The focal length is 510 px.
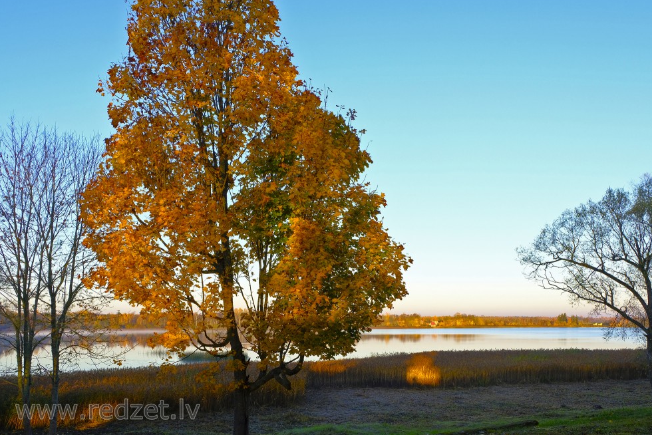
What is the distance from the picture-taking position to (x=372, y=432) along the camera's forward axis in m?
16.0

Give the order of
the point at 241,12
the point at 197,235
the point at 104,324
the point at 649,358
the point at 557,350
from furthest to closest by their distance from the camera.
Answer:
the point at 557,350 > the point at 649,358 > the point at 104,324 > the point at 241,12 > the point at 197,235

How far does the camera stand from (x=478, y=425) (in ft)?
50.6

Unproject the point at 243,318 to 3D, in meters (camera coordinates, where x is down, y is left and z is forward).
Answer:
(1.84, 1.51, 9.36)

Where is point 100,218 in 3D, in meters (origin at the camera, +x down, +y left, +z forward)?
(0.02, 4.05, 9.23)

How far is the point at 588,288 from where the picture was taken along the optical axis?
21066 mm

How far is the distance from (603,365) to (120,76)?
105 ft

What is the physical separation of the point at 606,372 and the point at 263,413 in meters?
22.1

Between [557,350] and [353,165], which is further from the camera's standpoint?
[557,350]

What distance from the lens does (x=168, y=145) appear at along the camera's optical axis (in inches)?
386

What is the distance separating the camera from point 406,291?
31.1ft

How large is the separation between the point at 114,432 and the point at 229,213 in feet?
37.8

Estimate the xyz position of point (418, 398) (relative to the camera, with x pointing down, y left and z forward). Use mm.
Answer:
(8331, -4277, 23634)

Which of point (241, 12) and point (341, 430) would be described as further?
point (341, 430)

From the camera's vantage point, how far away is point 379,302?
9480 mm

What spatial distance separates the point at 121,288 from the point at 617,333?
22.1 metres

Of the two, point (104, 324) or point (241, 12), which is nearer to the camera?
point (241, 12)

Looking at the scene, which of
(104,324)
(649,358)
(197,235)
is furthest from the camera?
(649,358)

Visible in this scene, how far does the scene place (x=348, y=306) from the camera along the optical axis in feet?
30.4

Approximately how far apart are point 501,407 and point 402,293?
1439 cm

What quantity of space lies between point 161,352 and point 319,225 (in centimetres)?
4801

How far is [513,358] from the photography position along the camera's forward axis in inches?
1436

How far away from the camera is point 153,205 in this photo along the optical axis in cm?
900
